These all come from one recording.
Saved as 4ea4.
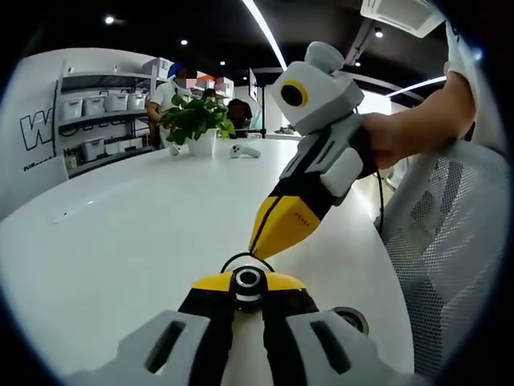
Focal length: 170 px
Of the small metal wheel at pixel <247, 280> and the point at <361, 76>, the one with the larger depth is the point at <361, 76>.
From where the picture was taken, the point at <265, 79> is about 4.712 metres away.
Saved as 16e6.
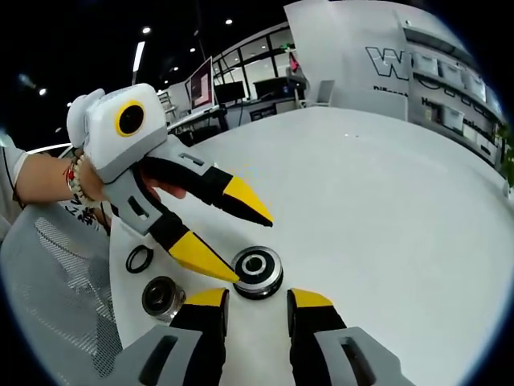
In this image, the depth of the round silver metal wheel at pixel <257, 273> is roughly 0.119 metres.
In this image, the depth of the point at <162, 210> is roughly 0.111 metres.
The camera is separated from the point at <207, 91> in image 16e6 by 0.597 metres.
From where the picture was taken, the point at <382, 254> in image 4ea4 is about 0.158 metres away.
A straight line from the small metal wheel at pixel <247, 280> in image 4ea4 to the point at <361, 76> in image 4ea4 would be 5.872 metres long.
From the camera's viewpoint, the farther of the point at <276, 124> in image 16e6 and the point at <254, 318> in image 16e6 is the point at <276, 124> in image 16e6.
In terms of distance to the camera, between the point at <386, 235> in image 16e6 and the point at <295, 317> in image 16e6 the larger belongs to the point at <386, 235> in image 16e6.
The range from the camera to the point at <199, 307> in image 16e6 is 0.078 metres.
